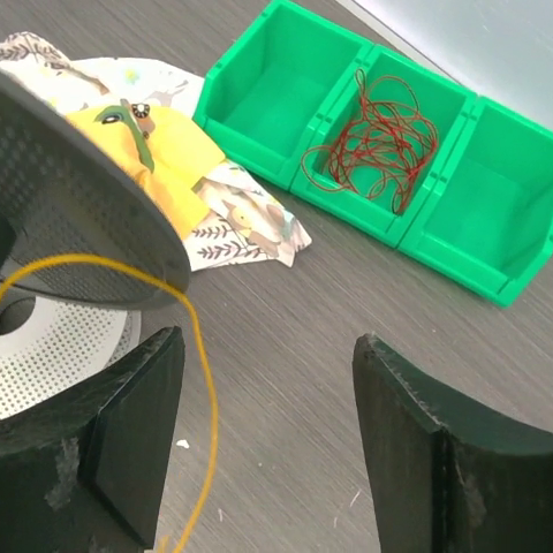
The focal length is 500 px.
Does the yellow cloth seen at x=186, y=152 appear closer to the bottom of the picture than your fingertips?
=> no
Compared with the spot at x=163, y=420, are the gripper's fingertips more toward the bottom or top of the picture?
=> top
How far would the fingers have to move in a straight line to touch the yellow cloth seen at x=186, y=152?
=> 384 mm
